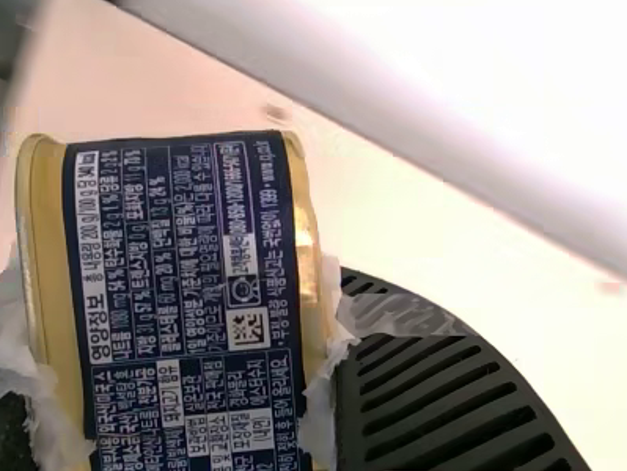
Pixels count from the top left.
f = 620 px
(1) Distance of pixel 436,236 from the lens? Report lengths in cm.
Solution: 50.7cm
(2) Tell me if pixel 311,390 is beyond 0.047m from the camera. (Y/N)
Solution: Y
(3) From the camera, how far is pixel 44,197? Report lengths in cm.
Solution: 9.5cm
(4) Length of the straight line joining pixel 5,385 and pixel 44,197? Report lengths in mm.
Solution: 30mm
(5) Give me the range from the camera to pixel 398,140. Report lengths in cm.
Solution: 57.8cm
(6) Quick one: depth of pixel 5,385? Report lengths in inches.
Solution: 3.5in
